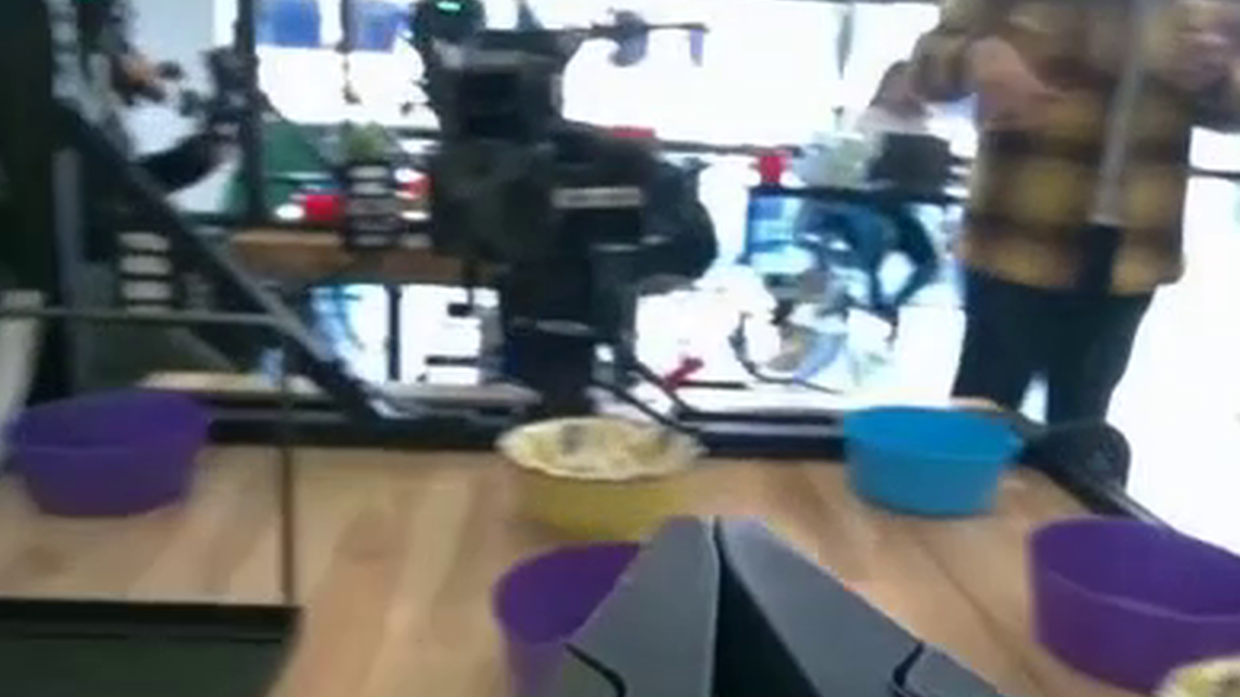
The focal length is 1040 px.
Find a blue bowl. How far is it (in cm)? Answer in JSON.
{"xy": [934, 462], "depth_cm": 67.0}
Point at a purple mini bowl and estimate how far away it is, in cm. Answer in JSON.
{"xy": [81, 481], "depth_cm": 60.3}
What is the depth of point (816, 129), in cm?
417.1
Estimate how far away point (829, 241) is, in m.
3.974
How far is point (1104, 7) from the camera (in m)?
1.549
